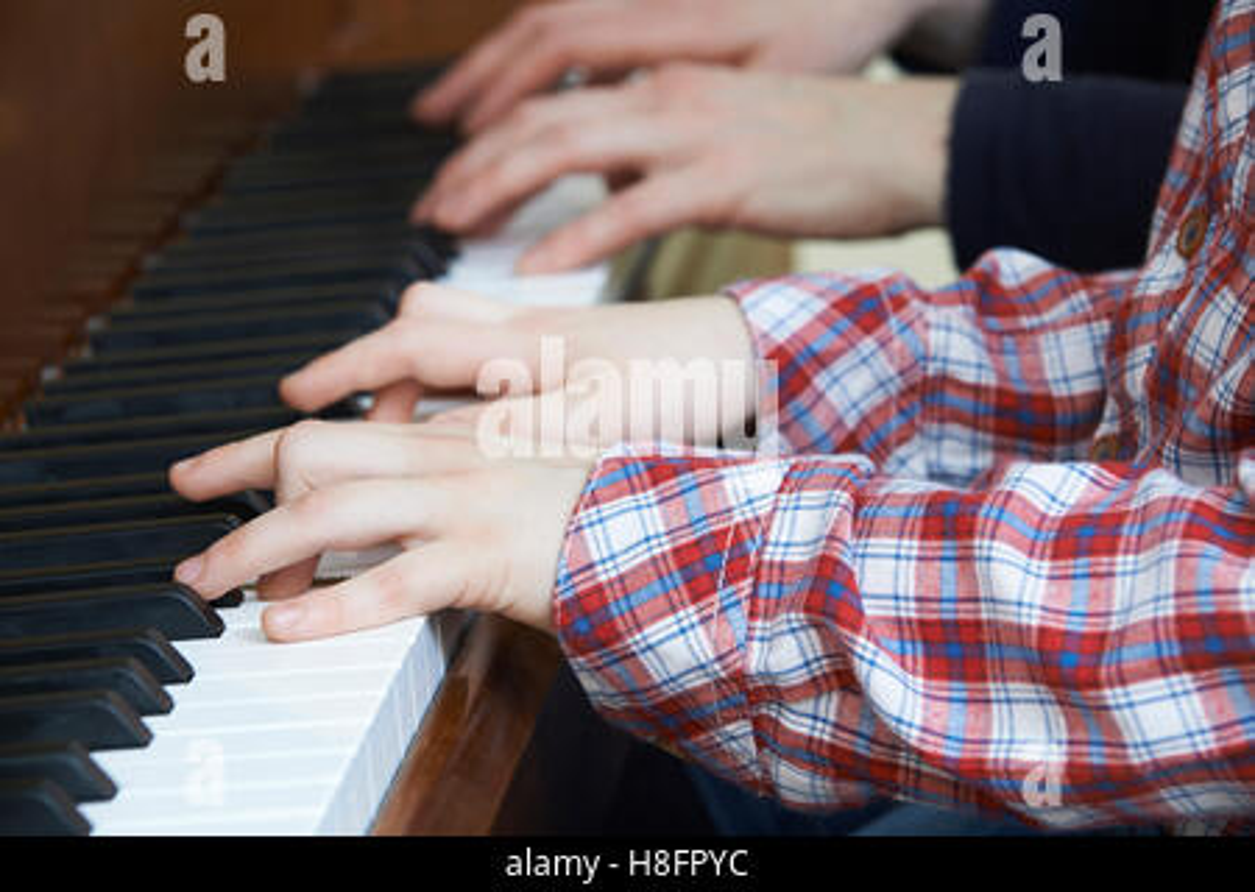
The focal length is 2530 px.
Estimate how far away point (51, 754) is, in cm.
59.0
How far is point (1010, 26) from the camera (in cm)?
106.8
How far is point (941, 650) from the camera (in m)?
0.66
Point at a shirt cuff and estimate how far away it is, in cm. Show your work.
Location: (667, 597)
Edges: (662, 447), (676, 754)
Size in the image = sqrt((676 - 662)**2 + (754 - 447)**2) = 307 px
Real size ~ 8.1 cm
Distance from the camera = focal length * real size / size in the image = 2530 * 8.1 / 307 = 66.8 cm
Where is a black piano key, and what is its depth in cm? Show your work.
Location: (238, 327)
Edges: (90, 338), (389, 313)
Size in the image = sqrt((389 - 90)**2 + (338 - 313)**2) = 300 px
Real size ~ 9.7 cm
Distance from the camera = focal length * real size / size in the image = 2530 * 9.7 / 300 = 81.8 cm
